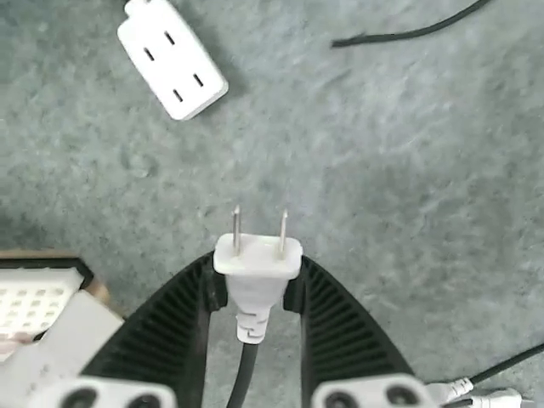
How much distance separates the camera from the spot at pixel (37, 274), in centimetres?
23.5 centimetres
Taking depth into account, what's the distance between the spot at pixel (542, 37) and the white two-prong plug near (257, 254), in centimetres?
19.5 centimetres
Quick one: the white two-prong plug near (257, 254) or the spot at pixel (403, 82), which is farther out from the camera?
the spot at pixel (403, 82)
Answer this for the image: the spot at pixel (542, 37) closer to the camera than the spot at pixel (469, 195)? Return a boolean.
true
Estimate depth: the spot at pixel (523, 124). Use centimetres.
21.9 centimetres
